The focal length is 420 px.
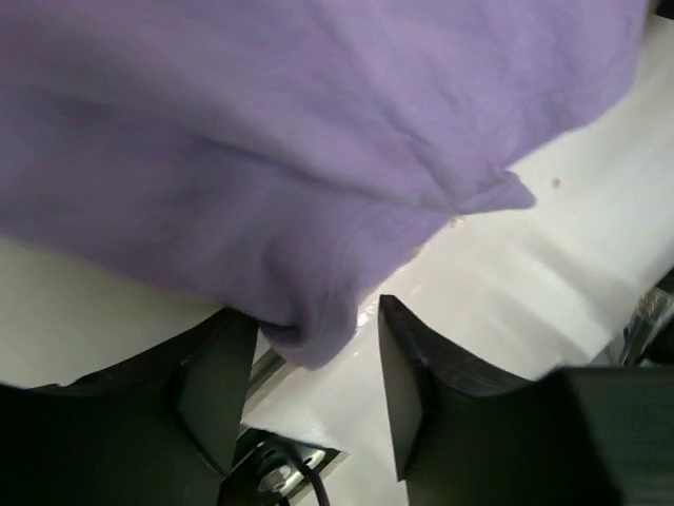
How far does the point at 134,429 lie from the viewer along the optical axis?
0.199 ft

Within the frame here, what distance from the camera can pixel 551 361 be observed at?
487 millimetres

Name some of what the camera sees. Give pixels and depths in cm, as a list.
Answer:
- purple shirt [317, 158]: 10.2 cm

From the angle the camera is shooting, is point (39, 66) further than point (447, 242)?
No

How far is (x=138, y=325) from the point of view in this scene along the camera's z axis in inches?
4.85

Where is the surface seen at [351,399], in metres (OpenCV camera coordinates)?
(0.012, 0.078, 0.226)

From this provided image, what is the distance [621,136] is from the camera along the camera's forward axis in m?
0.237

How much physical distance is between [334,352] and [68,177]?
0.116m

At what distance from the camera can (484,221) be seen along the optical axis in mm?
200

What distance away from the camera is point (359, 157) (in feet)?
0.347

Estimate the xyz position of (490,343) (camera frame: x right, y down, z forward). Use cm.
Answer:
(12.3, 6.6, 31.4)

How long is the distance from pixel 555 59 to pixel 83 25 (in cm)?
14.9

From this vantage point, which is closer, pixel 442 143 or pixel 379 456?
pixel 442 143

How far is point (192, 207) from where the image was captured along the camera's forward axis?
0.104 metres

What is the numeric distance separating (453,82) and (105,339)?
0.414 feet

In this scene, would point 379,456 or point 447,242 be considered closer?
point 447,242

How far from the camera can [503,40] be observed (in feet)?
0.429

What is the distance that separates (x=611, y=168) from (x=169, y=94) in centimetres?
27.0
